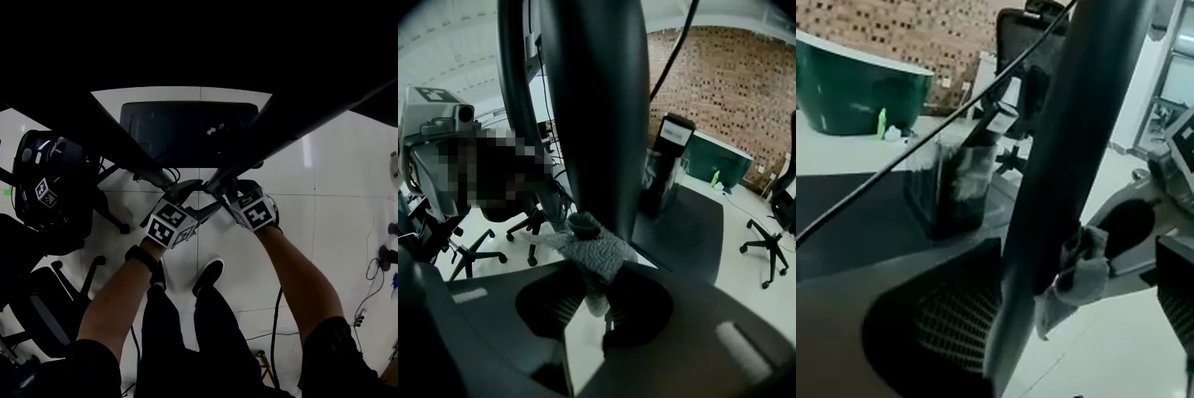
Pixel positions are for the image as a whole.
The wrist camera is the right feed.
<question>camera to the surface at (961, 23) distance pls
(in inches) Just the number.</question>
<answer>80.9</answer>
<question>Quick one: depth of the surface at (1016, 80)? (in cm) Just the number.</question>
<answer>115.9</answer>
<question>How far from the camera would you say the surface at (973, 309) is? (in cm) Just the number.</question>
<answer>8.8</answer>
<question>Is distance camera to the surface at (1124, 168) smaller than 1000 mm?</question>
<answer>No.</answer>
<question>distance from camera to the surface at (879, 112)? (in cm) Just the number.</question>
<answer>172.9</answer>
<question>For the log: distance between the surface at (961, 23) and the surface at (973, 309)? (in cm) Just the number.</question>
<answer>273.6</answer>
